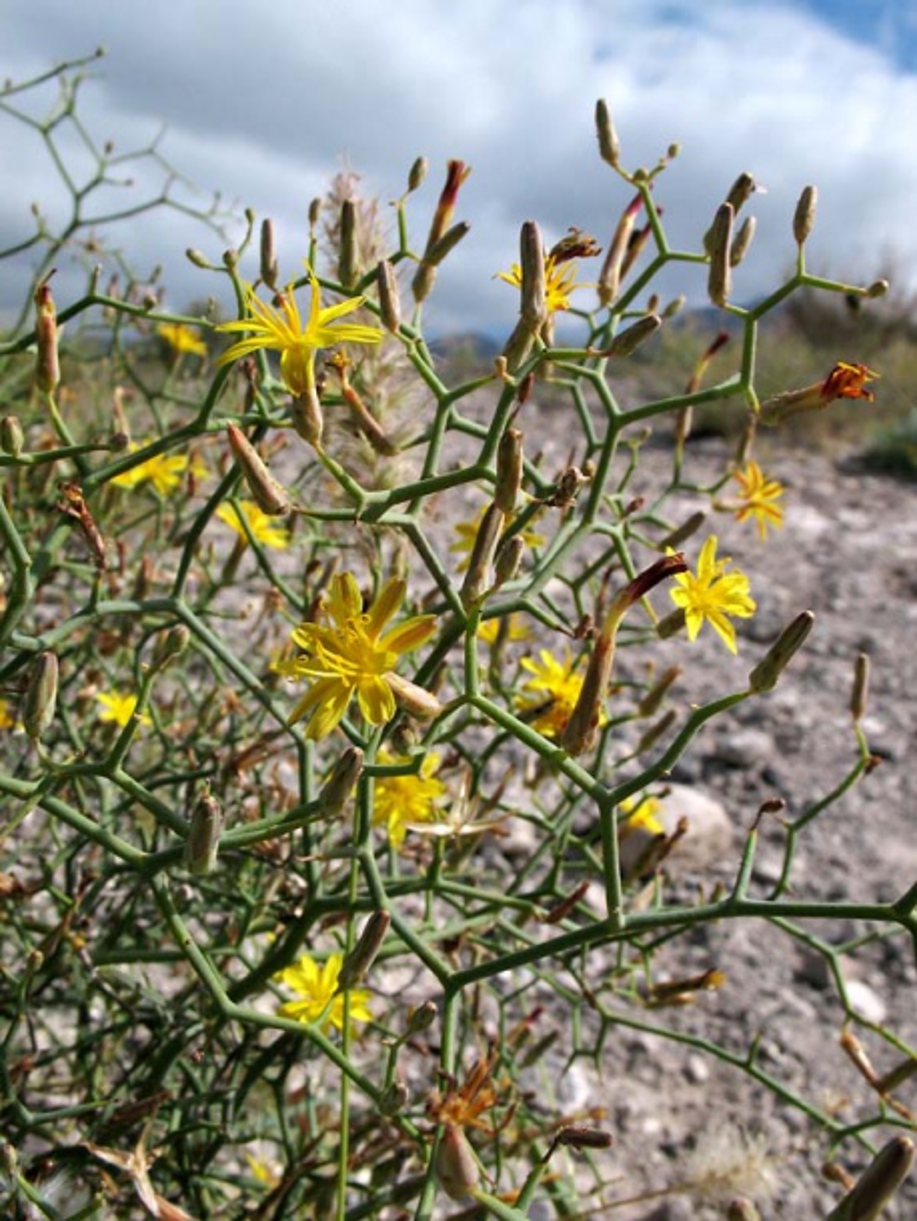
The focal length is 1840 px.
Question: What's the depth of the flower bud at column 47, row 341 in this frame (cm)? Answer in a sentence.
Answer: The camera is separated from the flower bud at column 47, row 341 by 21.4 centimeters.

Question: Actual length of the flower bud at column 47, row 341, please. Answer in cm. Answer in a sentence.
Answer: The longest visible dimension of the flower bud at column 47, row 341 is 1.3 centimeters.

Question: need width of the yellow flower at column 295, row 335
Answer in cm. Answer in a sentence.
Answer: The span of the yellow flower at column 295, row 335 from edge to edge is 1.8 centimeters.

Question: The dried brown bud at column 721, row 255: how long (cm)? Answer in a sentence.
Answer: The estimated length of the dried brown bud at column 721, row 255 is 1.2 centimeters.

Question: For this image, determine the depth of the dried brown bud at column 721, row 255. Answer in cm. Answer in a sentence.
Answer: In this image, the depth of the dried brown bud at column 721, row 255 is roughly 22.4 centimeters.

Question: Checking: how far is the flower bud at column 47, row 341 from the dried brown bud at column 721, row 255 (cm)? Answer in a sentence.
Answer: Measured in 3D, the distance from the flower bud at column 47, row 341 to the dried brown bud at column 721, row 255 is 8.2 centimeters.

